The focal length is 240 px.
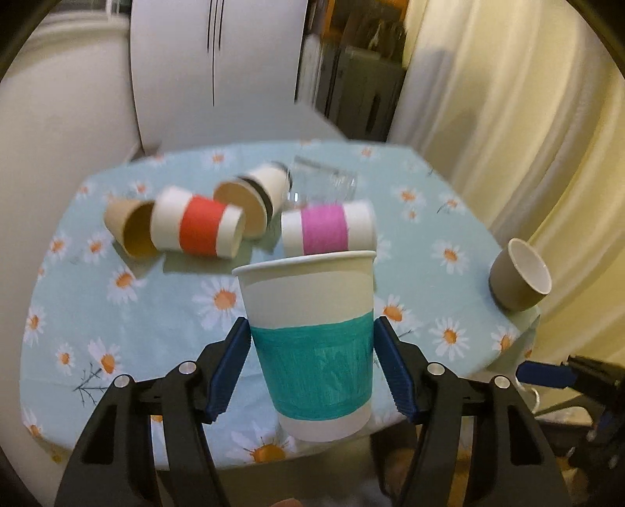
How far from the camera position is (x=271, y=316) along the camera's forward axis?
9.5 cm

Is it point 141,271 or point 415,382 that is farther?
point 141,271

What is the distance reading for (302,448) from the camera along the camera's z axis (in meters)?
0.152

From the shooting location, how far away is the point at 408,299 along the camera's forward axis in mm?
257

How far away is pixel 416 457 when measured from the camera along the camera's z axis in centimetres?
4.2

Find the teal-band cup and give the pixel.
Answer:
[313, 343]

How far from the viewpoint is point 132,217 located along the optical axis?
0.652 feet

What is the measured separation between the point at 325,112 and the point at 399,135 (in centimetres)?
38.4

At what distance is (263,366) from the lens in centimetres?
10.4

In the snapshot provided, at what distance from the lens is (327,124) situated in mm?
670

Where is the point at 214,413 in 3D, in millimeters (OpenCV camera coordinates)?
(-32, 48, 61)

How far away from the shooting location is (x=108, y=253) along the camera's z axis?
23.4 cm

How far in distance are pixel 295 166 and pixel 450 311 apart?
0.269 m

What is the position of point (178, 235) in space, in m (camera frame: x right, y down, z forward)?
(-0.136, -0.026, 0.215)

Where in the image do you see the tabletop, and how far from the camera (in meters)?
[156, 311], 0.205 meters

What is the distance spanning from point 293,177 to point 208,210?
0.132 m

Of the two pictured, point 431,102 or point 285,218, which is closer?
point 285,218

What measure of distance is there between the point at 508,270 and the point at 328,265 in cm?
29.0

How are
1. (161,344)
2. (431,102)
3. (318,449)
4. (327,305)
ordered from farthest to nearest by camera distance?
(431,102), (161,344), (318,449), (327,305)
